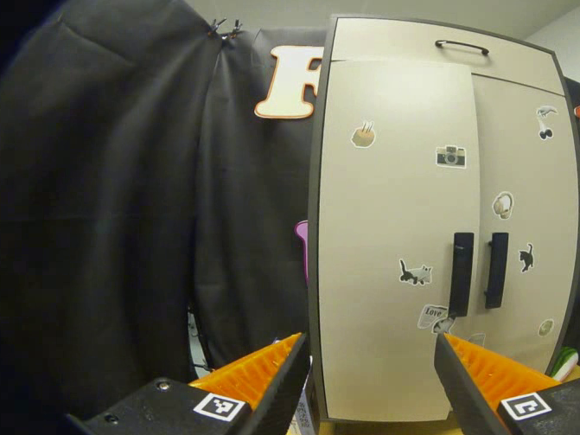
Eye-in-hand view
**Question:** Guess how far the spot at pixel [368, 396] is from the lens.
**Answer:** 40.3 cm.

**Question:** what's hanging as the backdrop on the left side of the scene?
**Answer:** black fabric curtain

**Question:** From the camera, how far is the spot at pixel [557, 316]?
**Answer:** 32.1 cm.

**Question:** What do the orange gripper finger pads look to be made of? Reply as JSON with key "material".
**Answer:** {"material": "flexible plastic or rubber"}

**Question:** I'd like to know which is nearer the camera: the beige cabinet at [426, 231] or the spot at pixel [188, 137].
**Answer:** The beige cabinet at [426, 231].

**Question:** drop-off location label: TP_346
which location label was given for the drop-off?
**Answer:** TP_346

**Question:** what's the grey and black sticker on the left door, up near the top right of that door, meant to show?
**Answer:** a camera

